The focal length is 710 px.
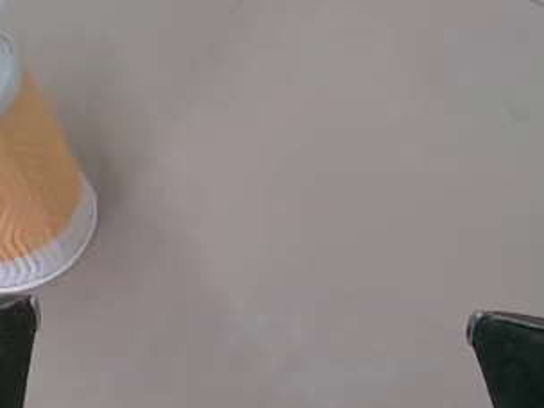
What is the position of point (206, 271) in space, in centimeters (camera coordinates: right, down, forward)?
(-2.6, 2.7, 28.4)

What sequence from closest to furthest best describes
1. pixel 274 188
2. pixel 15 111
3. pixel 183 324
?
pixel 15 111 → pixel 183 324 → pixel 274 188

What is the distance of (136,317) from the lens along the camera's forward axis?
0.887ft

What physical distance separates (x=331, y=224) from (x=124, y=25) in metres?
0.158

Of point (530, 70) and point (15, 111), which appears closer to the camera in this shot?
point (15, 111)

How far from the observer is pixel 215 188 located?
1.013ft

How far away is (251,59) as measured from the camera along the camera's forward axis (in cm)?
35.5

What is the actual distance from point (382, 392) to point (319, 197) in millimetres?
90

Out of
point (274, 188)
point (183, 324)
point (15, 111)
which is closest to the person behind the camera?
point (15, 111)

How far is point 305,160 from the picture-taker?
1.044ft

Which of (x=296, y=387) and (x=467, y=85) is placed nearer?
(x=296, y=387)

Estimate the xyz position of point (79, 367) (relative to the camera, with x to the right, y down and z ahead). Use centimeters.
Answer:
(-7.2, 6.1, 25.7)

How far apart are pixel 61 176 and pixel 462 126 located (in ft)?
0.586

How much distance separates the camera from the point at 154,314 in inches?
10.68

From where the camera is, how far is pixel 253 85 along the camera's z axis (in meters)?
0.345

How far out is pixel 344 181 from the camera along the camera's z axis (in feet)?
1.022

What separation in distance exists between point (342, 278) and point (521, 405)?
7.58 inches

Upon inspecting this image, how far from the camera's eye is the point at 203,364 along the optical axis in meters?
0.259

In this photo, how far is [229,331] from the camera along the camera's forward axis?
0.267 m

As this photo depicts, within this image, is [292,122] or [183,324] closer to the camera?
[183,324]

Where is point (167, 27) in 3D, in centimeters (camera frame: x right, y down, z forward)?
(-5.4, -8.9, 36.9)

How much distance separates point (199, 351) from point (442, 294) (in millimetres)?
97

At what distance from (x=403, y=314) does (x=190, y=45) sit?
0.175 metres
